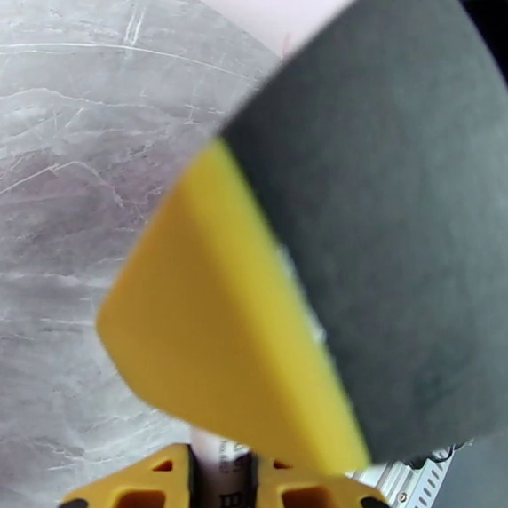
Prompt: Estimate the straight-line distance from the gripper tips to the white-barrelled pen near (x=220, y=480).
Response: ~1.1 centimeters

